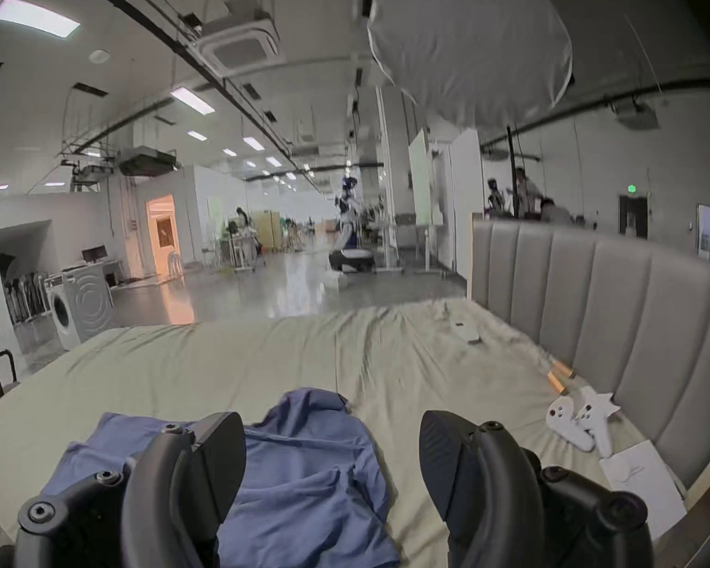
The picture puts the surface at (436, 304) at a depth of 1.10 m.
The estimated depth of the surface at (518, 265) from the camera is 0.76 m.
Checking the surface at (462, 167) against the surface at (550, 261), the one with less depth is the surface at (550, 261).
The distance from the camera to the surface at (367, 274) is 4.05 m.
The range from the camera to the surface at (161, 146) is 5.44 m.
